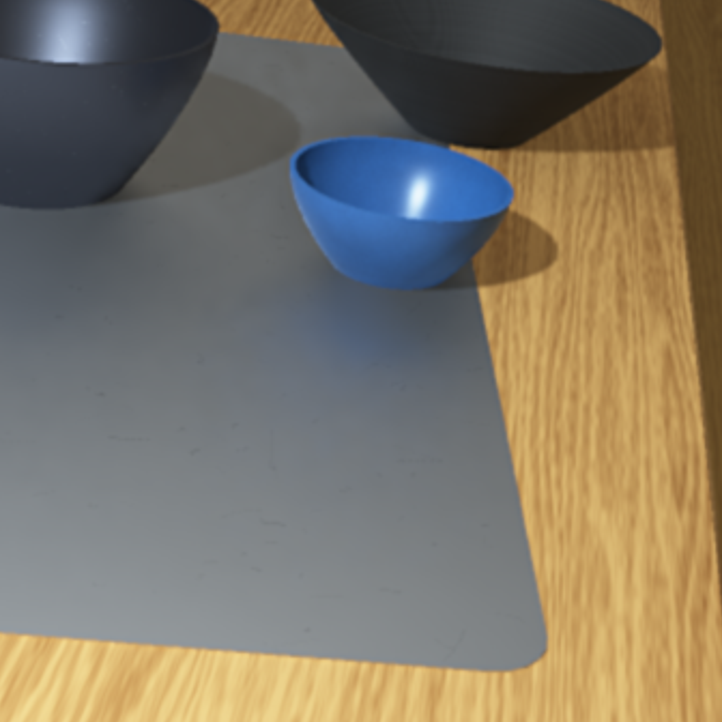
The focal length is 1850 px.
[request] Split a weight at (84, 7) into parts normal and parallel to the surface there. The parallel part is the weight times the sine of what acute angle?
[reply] 72 deg
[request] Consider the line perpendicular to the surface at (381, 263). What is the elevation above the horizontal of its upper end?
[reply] 33 deg
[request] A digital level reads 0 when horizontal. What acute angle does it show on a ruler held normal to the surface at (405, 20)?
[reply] 44 deg
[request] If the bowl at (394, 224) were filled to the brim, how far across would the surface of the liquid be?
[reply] 0.079 metres
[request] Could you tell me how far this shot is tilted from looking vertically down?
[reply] 64 deg
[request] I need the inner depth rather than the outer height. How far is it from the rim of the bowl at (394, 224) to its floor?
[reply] 0.032 metres
